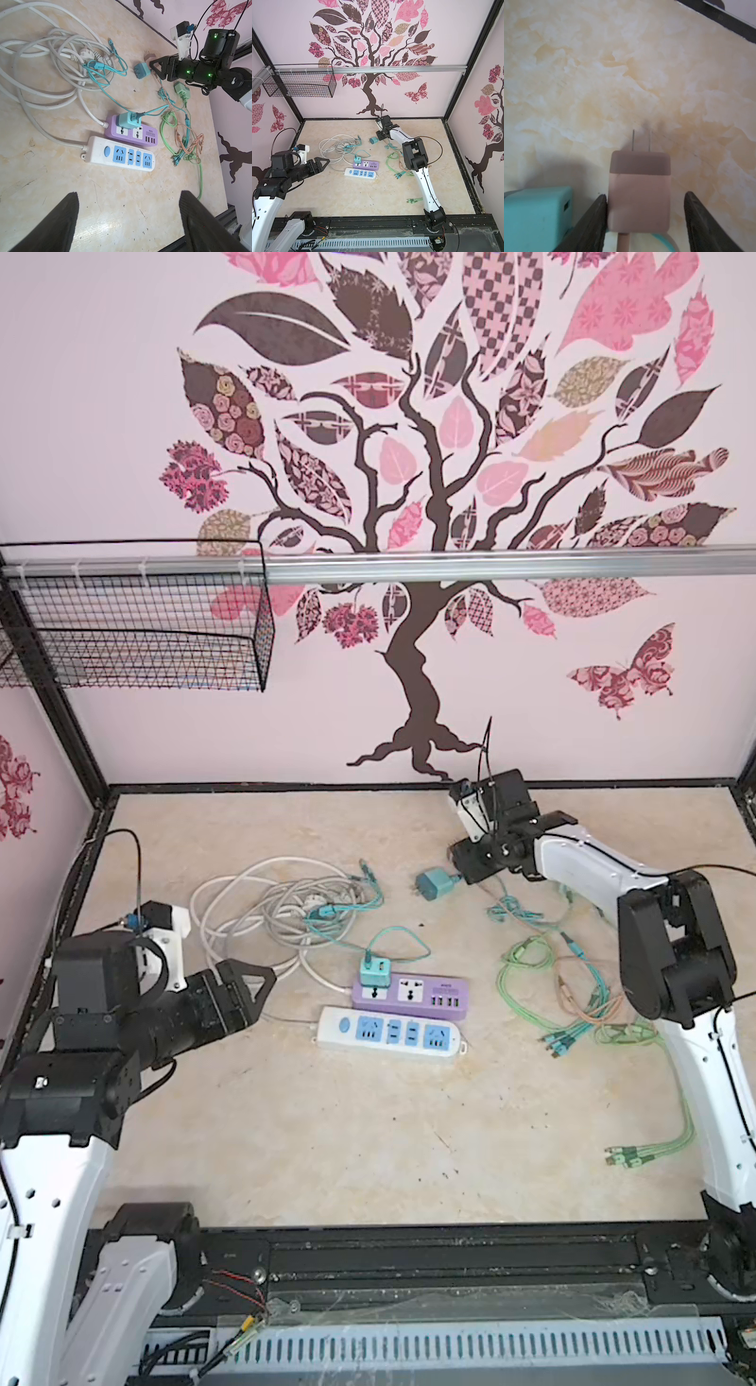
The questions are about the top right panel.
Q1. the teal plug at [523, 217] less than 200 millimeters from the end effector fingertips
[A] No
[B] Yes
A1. B

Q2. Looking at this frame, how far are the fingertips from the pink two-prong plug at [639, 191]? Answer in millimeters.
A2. 6 millimeters.

